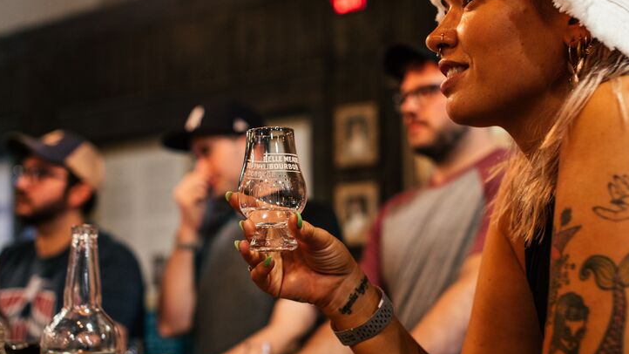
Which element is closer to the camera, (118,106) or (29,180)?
(29,180)

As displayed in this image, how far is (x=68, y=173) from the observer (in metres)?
3.19

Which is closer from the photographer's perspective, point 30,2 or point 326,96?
point 326,96

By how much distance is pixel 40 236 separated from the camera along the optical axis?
9.79 feet

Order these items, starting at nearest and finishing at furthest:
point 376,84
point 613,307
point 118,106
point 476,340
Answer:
point 613,307 < point 476,340 < point 376,84 < point 118,106

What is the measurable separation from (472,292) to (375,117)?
2146 millimetres

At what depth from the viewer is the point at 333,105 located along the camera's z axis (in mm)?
4325

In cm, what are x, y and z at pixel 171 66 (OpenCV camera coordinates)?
(-89, -68, 511)

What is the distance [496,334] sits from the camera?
55.7 inches

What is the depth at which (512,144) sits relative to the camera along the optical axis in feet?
4.78

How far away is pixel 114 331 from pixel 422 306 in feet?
3.67

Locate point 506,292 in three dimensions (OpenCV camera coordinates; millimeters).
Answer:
(323, 194, 1398)

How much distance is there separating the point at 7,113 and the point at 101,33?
1.05 metres

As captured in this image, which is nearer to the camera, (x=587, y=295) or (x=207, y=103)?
(x=587, y=295)

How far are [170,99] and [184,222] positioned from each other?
7.40ft

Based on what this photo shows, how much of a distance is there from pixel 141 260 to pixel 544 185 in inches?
165

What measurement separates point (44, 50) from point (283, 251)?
4.98 metres

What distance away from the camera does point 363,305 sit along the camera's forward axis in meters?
1.30

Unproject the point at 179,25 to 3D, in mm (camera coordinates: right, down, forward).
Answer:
(-827, -928, 5087)

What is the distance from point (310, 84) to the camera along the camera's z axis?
4.41 meters

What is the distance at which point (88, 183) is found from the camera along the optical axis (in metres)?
3.23

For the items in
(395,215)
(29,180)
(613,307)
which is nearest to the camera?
(613,307)

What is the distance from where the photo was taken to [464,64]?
1.23 meters
